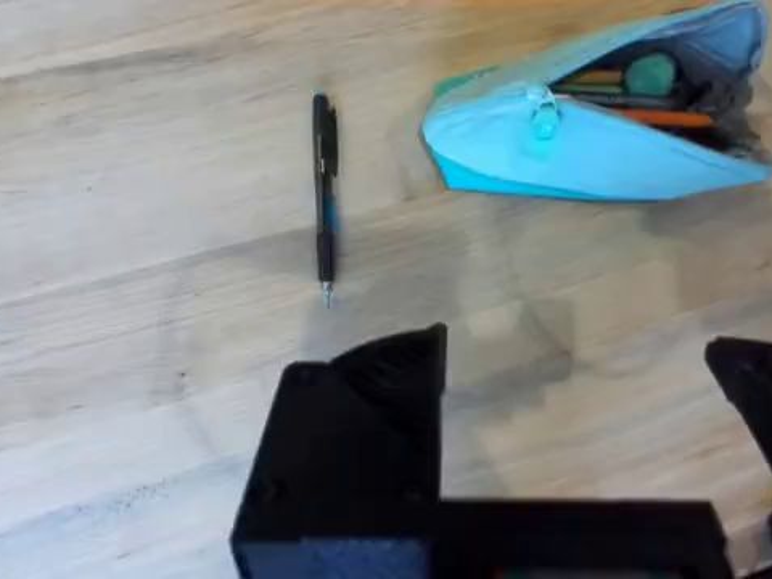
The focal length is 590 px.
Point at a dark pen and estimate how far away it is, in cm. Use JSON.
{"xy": [325, 114], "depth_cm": 40.2}
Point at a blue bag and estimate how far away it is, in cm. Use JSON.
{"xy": [525, 142], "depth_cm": 36.7}
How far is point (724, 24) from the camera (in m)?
0.378
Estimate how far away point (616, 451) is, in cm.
45.3
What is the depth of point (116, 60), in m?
0.383
